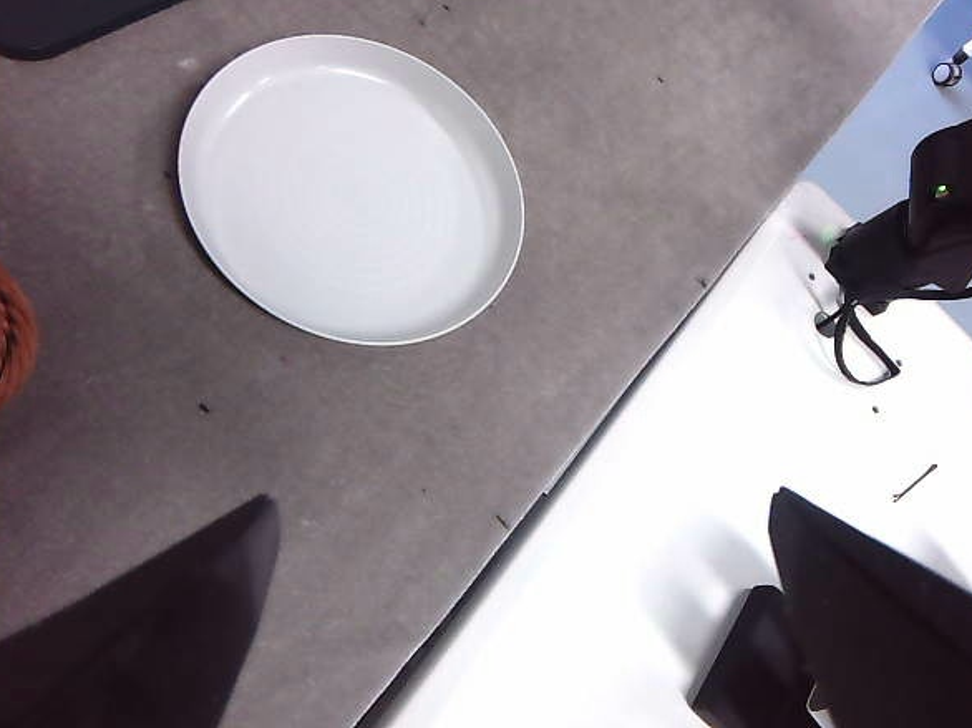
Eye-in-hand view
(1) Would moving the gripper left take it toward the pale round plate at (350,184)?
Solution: yes
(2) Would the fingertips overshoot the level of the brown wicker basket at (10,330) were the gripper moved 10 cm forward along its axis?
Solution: no
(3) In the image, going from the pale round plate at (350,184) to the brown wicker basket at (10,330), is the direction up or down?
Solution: down
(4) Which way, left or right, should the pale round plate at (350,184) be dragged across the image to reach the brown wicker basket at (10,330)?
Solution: left
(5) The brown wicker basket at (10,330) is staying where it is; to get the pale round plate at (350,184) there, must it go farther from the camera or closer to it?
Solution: closer
